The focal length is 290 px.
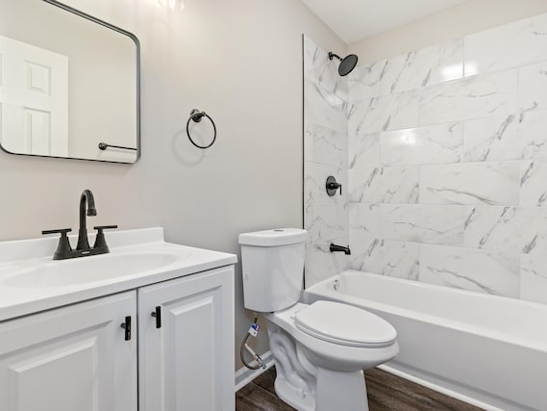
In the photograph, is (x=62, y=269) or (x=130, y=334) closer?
(x=130, y=334)

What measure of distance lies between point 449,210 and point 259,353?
1.77 metres

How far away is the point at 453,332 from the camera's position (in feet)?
5.28

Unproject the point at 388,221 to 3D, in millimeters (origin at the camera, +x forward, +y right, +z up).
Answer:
(2524, 1021, -144)

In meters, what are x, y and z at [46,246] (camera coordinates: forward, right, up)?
(1.00, -0.78, -0.14)

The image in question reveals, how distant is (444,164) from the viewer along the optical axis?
7.35ft

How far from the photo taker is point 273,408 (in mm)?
1527

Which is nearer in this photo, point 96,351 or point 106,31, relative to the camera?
point 96,351

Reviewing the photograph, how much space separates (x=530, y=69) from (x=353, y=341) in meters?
2.14

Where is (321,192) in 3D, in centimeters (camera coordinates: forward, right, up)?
(240, 40, 11)

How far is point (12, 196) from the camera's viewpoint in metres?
0.96

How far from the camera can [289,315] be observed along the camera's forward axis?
1.62m

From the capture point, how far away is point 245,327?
1756 mm

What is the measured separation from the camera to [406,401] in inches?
63.1

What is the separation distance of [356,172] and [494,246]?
1.21m

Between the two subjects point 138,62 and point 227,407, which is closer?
point 227,407

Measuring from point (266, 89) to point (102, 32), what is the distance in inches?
38.5

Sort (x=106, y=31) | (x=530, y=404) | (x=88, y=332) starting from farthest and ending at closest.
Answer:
1. (x=530, y=404)
2. (x=106, y=31)
3. (x=88, y=332)

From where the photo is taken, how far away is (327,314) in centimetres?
153

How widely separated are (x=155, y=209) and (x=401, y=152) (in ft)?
6.72

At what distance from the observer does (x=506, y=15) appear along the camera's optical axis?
6.55 feet

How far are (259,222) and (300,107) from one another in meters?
0.96

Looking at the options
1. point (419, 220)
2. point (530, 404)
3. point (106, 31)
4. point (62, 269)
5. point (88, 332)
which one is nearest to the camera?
point (88, 332)
